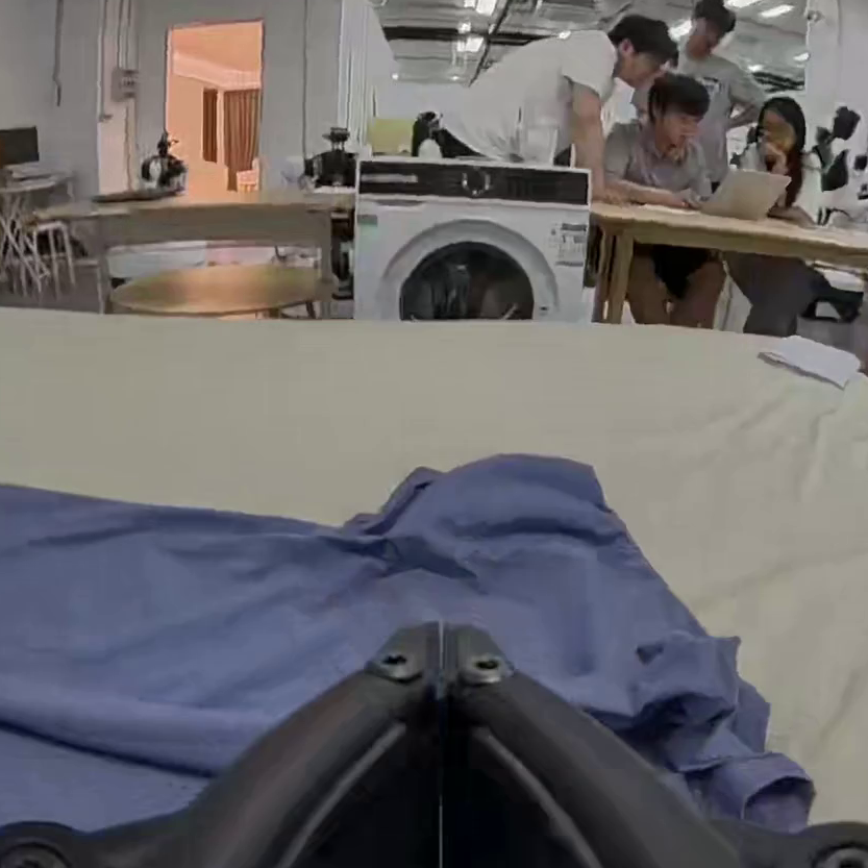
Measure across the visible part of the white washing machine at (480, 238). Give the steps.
Real size ≈ 57.9 cm
Opposite edges: (354, 238), (587, 239)
Size in pixels = √((587 - 354)² + (239 - 238)²) = 233 px
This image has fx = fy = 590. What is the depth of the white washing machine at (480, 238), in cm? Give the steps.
Depth = focal length × real size / size in pixels = 590 × 57.9 / 233 = 146.6 cm
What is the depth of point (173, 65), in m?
5.57
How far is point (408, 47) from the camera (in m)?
7.70
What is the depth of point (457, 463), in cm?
53.7
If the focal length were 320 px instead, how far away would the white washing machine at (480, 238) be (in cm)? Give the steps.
Depth = focal length × real size / size in pixels = 320 × 57.9 / 233 = 79.5 cm
